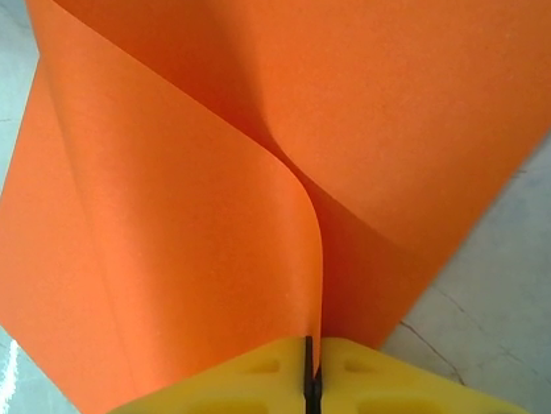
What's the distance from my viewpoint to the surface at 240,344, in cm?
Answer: 10
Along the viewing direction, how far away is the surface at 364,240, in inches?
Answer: 3
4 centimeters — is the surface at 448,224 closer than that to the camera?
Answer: No.
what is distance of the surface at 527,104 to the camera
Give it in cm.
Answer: 7
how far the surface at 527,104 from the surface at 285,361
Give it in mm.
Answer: 51
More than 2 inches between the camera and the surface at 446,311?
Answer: Yes.
